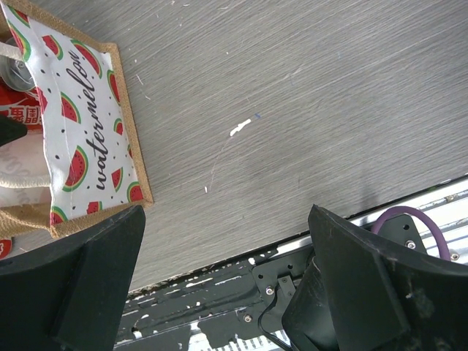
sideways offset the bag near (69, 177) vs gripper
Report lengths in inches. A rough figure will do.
6 in to the left
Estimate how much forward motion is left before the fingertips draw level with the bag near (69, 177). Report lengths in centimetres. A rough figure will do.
10 cm
